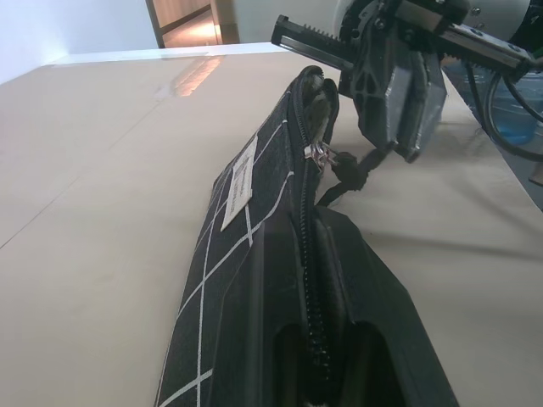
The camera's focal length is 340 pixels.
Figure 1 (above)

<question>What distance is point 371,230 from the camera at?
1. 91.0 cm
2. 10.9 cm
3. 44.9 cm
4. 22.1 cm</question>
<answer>4. 22.1 cm</answer>
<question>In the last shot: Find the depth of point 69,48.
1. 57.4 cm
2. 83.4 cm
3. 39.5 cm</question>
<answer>2. 83.4 cm</answer>
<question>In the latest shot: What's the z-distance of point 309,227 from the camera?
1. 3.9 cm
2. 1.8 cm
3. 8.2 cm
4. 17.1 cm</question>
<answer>3. 8.2 cm</answer>
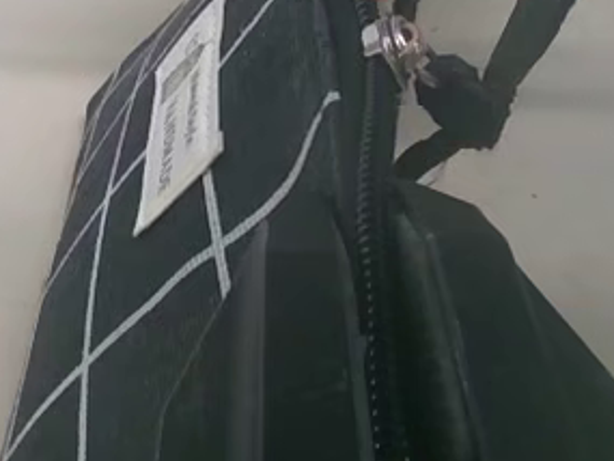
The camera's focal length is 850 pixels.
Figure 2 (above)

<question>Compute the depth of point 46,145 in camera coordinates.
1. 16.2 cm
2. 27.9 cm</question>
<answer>2. 27.9 cm</answer>
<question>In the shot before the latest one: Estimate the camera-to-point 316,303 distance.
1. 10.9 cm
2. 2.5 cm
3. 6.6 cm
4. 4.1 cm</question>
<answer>3. 6.6 cm</answer>
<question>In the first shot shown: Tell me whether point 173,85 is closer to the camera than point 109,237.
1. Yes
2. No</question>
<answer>2. No</answer>
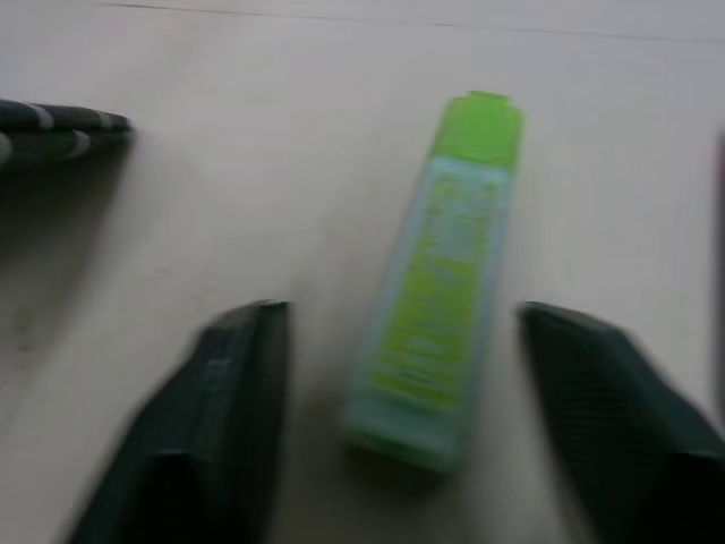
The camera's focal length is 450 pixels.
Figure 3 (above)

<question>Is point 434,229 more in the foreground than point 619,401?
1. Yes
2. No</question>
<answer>2. No</answer>
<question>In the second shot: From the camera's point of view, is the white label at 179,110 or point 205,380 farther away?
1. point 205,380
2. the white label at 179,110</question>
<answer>2. the white label at 179,110</answer>
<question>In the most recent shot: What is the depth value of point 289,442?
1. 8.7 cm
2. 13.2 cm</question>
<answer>1. 8.7 cm</answer>
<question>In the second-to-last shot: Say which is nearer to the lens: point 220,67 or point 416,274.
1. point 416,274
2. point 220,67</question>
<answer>1. point 416,274</answer>
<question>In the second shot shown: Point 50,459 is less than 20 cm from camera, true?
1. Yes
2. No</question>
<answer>1. Yes</answer>
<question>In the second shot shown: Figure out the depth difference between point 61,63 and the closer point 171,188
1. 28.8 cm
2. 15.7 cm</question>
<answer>2. 15.7 cm</answer>
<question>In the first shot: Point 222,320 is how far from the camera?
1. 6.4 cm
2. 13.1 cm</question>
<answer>1. 6.4 cm</answer>
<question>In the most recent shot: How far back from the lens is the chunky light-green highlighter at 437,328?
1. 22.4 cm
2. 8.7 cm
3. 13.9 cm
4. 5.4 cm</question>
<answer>2. 8.7 cm</answer>
